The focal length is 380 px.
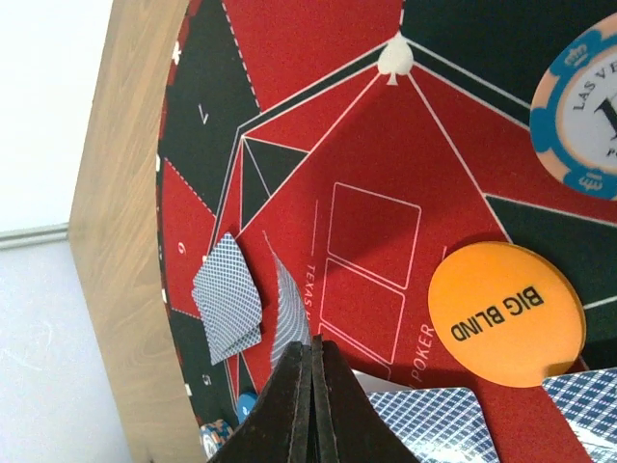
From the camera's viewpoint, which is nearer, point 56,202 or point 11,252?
point 56,202

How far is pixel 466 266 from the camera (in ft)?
0.419

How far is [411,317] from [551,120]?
0.294 ft

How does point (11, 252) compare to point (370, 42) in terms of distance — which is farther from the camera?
point (11, 252)

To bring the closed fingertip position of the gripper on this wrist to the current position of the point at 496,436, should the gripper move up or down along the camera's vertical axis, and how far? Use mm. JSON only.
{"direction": "down", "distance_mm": 40}

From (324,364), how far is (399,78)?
0.352 feet

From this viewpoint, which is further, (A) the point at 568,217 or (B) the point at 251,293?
(B) the point at 251,293

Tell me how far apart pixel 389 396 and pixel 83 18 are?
426 mm

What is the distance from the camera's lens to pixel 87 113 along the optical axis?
47.7 centimetres

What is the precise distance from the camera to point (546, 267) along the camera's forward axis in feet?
0.360

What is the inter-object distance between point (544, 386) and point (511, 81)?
3.62 inches

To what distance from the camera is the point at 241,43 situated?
20.5 cm

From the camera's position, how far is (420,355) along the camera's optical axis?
0.501 ft

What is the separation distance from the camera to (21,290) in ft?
2.303

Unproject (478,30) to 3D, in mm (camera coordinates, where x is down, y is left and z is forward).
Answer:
(-62, -52, 115)

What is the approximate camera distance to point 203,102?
24.7 cm

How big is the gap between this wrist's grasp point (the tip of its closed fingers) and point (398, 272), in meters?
0.070

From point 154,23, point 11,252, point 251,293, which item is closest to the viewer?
point 251,293

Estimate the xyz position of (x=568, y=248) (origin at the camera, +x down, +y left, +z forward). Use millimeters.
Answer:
(4, -74, 107)

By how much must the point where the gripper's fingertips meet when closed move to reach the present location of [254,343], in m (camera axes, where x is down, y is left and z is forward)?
(0.038, 0.036, 0.145)

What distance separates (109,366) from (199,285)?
1.602 feet

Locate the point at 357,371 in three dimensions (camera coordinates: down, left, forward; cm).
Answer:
(6.7, -2.3, 18.1)

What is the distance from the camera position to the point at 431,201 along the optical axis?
0.137 meters

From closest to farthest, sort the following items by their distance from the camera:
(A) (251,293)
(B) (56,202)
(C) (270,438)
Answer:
(C) (270,438)
(A) (251,293)
(B) (56,202)

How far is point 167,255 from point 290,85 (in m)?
0.219

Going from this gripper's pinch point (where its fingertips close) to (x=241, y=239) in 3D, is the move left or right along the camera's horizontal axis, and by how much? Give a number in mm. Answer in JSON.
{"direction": "left", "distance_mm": 44}

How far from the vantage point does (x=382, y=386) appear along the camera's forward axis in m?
0.170
